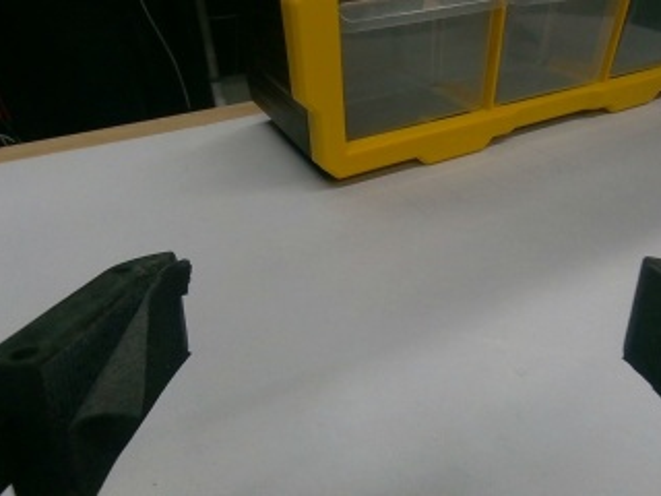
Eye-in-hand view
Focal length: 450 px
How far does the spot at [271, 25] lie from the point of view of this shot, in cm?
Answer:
It's about 27.8 centimetres away.
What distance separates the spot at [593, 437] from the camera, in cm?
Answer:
It's roughly 14.2 centimetres from the lens.
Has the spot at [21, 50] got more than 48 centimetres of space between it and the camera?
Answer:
yes
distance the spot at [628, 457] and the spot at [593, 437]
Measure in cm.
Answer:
Around 1.1 centimetres.
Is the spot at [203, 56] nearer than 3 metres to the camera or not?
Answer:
yes
